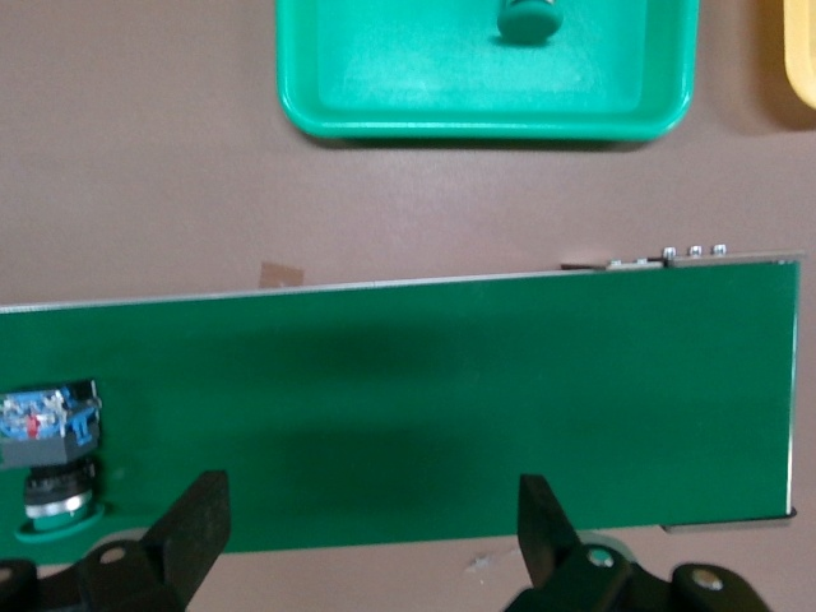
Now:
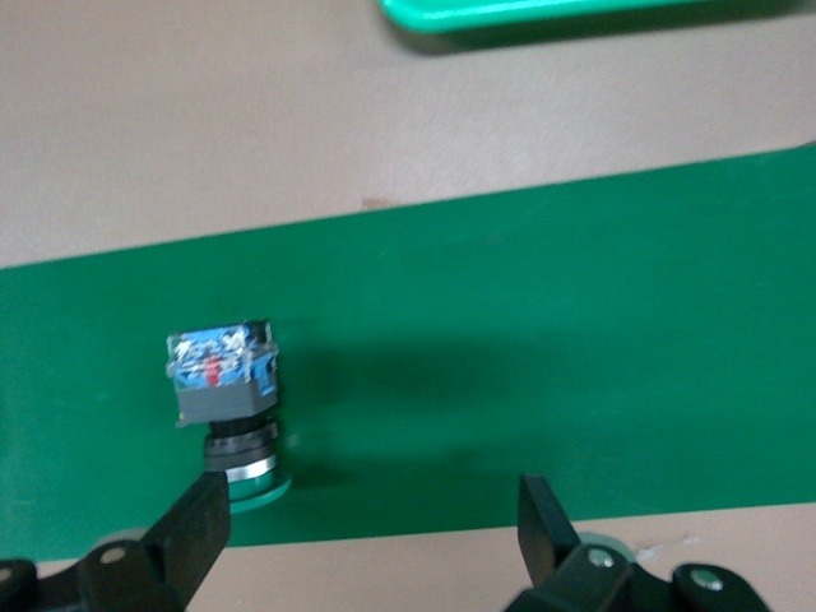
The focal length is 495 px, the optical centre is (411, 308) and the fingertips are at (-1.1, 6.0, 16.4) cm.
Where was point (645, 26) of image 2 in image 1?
[505, 145]
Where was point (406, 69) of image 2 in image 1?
[304, 157]
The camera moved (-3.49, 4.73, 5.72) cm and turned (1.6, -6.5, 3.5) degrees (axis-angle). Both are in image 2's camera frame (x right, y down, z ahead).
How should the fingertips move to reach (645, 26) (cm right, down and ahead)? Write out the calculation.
Same point in image 1: (505, 145)
Lens distortion: small
Corrected for the turn = (505, 145) rotated by (-1.6, 6.5, -3.5) degrees = (554, 149)
Shift in y = 149 - 26 = 123 px
Pixels from centre = 149 - 308 = -159 px
Depth = (focal length * move down - pixels from centre * move ahead) / shift = (495 * 4.73 - (-159) * 5.72) / 123 = (2341.35 - (-909.48)) / 123 = 3250.83 / 123 = 26.4 cm
Right of the camera: about 12.7 cm
Down from the camera: about -15.2 cm
Offset = (right, down, depth) - fingertips = (12.7, -15.2, 26.4) - (-1.1, 6.0, 16.4) = (13.8, -21.2, 10.0) cm
Between the fingers? no
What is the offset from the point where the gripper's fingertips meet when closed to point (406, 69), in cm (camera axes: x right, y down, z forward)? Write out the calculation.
Same point in image 1: (304, 157)
Lens distortion: small
Corrected for the turn = (304, 157) rotated by (-1.6, 6.5, -3.5) degrees = (354, 180)
Shift in y = 180 - 69 = 111 px
Pixels from centre = 180 - 308 = -128 px
Depth = (focal length * move down - pixels from centre * move ahead) / shift = (495 * 4.73 - (-128) * 5.72) / 111 = (2341.35 - (-732.16)) / 111 = 3073.51 / 111 = 27.7 cm
Right of the camera = (x - centre x) * depth / focal length = (406 - 411) * 27.7 / 495 = -0.3 cm
Down from the camera = (y - centre y) * depth / focal length = (69 - 308) * 27.7 / 495 = -13.4 cm
Offset = (right, down, depth) - fingertips = (-0.3, -13.4, 27.7) - (-1.1, 6.0, 16.4) = (0.8, -19.4, 11.3) cm
Between the fingers? no
